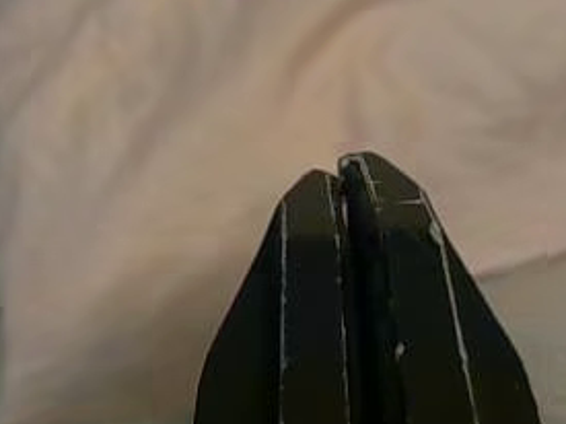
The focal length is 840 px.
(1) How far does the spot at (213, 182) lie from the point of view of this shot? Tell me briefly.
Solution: Roughly 265 mm from the viewpoint.
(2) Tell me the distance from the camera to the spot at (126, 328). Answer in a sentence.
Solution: I'd estimate 275 mm.
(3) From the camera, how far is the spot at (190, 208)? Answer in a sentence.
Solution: It's roughly 269 mm from the lens.
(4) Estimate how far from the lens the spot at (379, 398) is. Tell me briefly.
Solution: Estimated at 74 mm.
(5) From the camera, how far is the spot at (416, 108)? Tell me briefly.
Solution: 254 mm from the camera.
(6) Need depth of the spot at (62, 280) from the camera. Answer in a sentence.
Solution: The spot at (62, 280) sits about 278 mm away.
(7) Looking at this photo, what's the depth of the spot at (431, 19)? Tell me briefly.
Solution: Maybe 253 mm.
